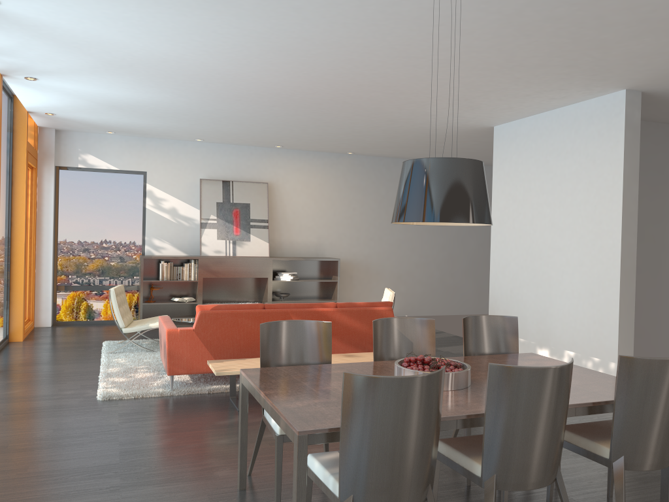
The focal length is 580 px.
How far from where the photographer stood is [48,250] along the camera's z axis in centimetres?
920

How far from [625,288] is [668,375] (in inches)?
142

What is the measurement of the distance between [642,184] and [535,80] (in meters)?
2.78

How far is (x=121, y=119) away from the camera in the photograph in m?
8.30

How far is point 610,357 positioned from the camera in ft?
20.2

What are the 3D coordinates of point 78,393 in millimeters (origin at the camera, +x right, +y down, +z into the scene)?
(-2399, 1380, 5434)

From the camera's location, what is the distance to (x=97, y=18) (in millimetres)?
4440

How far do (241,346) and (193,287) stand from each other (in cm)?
465

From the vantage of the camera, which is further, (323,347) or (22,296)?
(22,296)

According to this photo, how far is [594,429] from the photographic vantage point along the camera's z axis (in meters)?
3.22

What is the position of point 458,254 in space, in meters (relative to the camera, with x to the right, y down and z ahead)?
(2.57, 0.18, 12.04)

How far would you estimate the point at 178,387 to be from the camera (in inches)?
220

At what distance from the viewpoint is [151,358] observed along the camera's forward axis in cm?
683

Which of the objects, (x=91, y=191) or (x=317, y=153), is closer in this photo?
(x=91, y=191)

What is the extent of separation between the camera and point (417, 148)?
10176 mm

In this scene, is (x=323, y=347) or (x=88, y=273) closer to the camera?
(x=323, y=347)

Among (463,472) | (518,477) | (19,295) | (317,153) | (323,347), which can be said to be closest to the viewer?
(518,477)

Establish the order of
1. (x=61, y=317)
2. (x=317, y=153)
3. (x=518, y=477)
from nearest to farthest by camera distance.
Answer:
1. (x=518, y=477)
2. (x=61, y=317)
3. (x=317, y=153)

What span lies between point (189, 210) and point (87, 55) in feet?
16.0

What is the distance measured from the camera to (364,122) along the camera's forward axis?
810 cm

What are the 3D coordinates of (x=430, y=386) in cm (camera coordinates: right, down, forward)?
(39, 57, 235)

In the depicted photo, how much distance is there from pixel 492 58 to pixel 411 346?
2760 millimetres

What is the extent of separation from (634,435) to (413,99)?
15.4 feet
